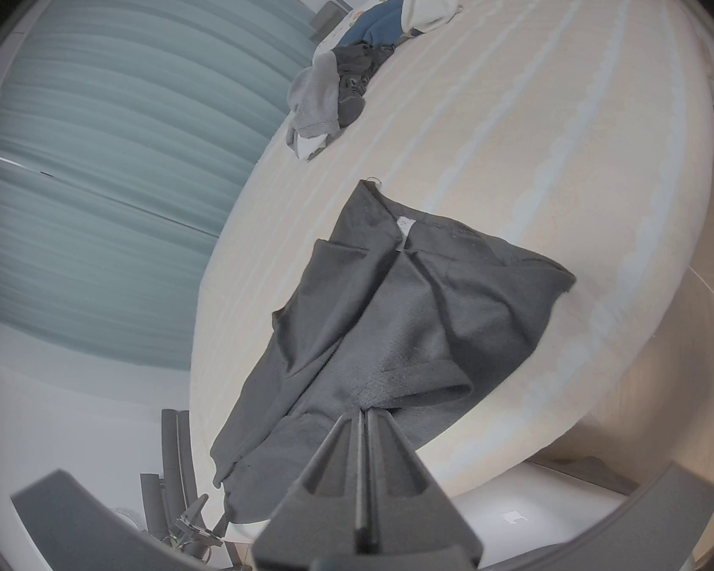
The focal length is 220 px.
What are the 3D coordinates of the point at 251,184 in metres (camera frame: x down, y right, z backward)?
(-0.488, -0.506, -0.950)

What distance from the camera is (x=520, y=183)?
12.4 centimetres

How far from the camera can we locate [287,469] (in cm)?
19.0

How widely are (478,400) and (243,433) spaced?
34.7 centimetres

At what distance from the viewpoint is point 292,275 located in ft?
1.035

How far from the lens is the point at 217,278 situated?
833 millimetres

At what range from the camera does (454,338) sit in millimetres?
119

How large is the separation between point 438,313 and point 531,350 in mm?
58

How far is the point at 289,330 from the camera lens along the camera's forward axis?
0.253 meters

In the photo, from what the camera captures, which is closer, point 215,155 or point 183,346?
point 215,155

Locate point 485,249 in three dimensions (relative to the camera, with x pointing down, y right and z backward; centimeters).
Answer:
(-2.4, 8.2, -12.8)

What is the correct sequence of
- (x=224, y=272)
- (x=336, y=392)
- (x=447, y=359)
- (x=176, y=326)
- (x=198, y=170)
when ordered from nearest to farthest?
(x=447, y=359) < (x=336, y=392) < (x=224, y=272) < (x=198, y=170) < (x=176, y=326)

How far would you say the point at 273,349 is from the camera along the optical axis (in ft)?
0.875

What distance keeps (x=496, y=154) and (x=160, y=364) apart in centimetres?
287.0

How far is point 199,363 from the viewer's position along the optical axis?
72.4 centimetres

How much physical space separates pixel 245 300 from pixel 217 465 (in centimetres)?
36.1

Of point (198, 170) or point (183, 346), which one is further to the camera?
point (183, 346)

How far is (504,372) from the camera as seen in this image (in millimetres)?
99

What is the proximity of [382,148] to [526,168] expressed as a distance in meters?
0.181

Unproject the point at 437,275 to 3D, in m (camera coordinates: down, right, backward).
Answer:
(-0.007, 0.055, -0.145)

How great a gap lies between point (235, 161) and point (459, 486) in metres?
1.729

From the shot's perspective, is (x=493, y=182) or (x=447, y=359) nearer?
(x=447, y=359)

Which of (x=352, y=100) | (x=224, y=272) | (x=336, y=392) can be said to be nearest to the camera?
(x=336, y=392)
